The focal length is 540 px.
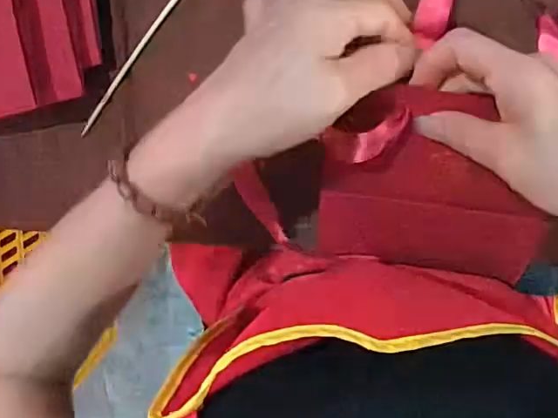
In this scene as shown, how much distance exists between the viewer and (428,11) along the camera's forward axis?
0.290 metres

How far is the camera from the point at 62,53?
13.07 inches

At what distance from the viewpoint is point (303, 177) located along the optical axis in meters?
0.349

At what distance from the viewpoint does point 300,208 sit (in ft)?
1.162

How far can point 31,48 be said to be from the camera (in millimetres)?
316

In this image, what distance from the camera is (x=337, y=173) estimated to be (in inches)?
12.10
